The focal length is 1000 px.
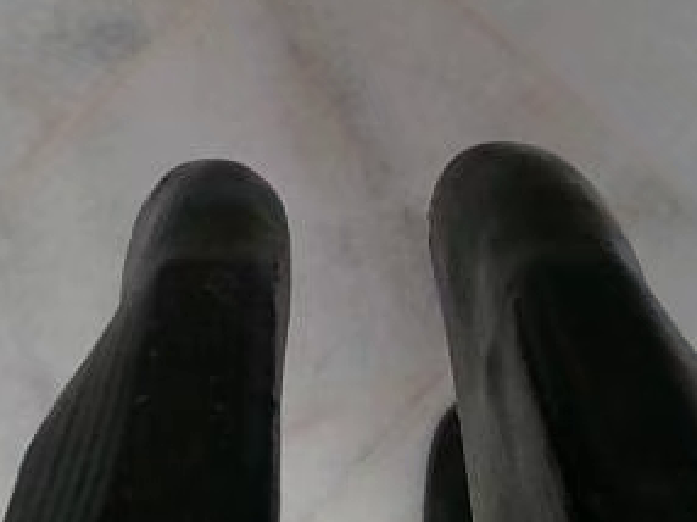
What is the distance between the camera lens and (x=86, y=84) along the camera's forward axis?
0.69 metres

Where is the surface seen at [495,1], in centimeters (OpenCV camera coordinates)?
(9.9, -17.6, 66.9)

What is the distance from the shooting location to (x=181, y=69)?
680 mm

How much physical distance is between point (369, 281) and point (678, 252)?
19.9 centimetres

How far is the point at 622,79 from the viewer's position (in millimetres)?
662

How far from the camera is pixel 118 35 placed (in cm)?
68.5

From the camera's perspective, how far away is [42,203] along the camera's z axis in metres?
0.68

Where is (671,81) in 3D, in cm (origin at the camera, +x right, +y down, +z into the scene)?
(21.2, -11.8, 66.1)

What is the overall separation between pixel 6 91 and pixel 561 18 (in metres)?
0.39

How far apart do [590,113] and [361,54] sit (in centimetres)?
15.7

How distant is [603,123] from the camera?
662mm

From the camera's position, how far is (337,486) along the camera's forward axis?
0.66 metres

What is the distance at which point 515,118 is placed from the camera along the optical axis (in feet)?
2.18

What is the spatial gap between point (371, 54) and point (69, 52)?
21.3 cm

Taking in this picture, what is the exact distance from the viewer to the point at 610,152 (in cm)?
66.0

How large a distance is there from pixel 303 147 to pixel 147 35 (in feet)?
0.45

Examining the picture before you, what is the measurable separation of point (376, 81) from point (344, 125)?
3.7 cm

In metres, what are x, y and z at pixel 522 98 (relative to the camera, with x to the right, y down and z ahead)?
(0.115, -0.108, 0.665)
